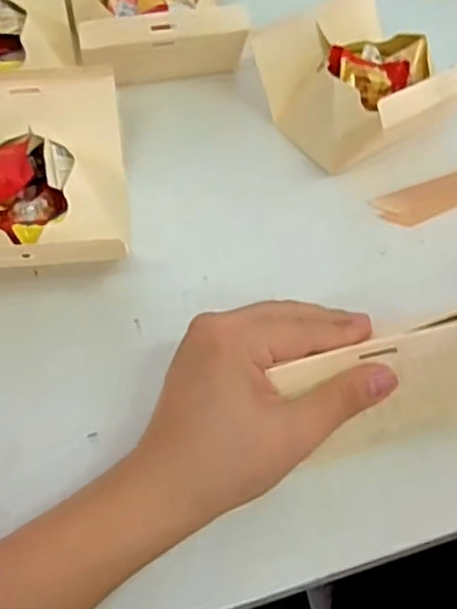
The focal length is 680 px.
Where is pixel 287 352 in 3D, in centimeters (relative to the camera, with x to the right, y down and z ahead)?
(3.0, 2.4, 35.1)

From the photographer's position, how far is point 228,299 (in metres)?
0.46

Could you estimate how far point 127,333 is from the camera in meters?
0.44

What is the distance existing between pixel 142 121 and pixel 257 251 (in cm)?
13.8

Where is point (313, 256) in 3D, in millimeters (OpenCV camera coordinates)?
(60, -34, 479)

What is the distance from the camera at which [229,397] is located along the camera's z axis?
0.33m

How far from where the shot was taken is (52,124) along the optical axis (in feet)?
1.60

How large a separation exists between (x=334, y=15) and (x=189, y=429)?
383 millimetres

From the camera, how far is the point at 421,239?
1.626ft

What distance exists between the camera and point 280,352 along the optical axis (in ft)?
1.14

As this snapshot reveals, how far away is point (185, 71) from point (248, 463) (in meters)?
0.32

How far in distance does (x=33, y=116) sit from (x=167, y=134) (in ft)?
0.32

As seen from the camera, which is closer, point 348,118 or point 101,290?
point 101,290

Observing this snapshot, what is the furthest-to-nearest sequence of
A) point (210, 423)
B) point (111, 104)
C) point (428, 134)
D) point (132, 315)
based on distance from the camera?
point (428, 134) > point (111, 104) > point (132, 315) > point (210, 423)

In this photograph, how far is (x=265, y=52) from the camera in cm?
52.5

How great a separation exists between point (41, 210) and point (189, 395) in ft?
0.63

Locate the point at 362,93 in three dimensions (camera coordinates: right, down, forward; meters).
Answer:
(0.100, -0.157, 0.504)

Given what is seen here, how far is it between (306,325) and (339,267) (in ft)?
0.40

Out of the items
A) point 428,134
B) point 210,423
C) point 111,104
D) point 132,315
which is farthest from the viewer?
point 428,134

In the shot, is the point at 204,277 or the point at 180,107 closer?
the point at 204,277

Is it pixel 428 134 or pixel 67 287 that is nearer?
pixel 67 287

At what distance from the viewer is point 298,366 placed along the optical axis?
0.36 metres

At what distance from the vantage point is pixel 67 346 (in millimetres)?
431
